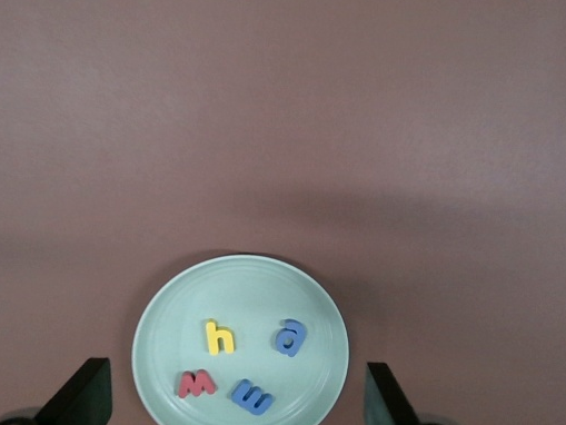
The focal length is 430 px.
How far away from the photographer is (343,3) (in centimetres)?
38.9

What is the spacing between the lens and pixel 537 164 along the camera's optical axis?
1.418ft

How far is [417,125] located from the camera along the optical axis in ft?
1.351

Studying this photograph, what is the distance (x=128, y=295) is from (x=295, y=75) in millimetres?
256

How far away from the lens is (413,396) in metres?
0.450

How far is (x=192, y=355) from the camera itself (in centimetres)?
41.1

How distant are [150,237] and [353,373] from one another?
24.3 cm

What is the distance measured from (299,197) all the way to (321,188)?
0.89 inches

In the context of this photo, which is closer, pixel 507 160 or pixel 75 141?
pixel 75 141

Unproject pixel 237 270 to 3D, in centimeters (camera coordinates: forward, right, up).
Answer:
(40.3, -4.3, -5.5)

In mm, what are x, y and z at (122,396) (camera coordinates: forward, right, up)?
(411, -157, -181)

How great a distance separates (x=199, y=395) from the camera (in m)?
0.412

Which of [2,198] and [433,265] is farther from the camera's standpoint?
[433,265]

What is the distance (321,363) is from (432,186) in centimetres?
20.3

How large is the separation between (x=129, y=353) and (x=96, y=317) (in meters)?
0.047

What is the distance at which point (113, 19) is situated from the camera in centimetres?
36.6

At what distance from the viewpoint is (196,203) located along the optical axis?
39.5cm

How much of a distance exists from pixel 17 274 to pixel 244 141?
0.242m

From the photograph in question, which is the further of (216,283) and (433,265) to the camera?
(433,265)

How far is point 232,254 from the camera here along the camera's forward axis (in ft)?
1.331

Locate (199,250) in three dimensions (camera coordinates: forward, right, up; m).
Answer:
(0.402, -0.079, -0.036)
